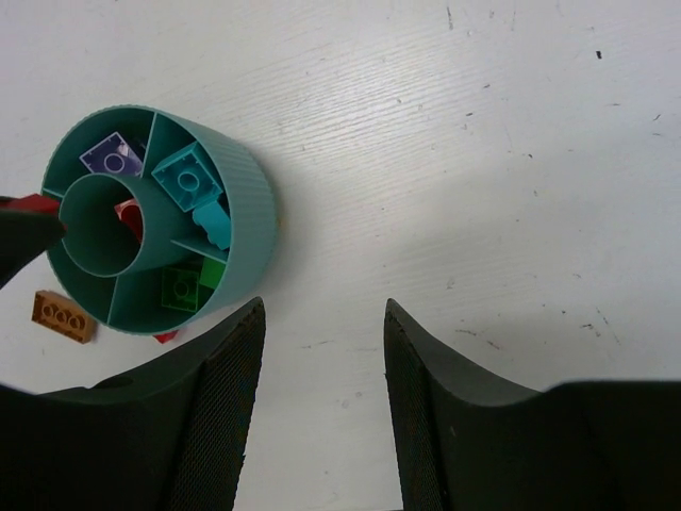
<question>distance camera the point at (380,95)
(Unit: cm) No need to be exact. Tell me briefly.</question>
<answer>Looking through the camera, the point at (380,95) is about 31 cm away.</answer>
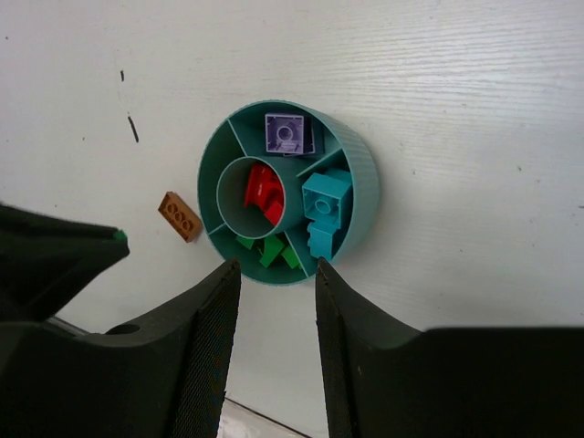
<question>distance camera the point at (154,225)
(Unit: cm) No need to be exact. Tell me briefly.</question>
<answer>Looking through the camera, the point at (154,225) is about 49 cm away.</answer>
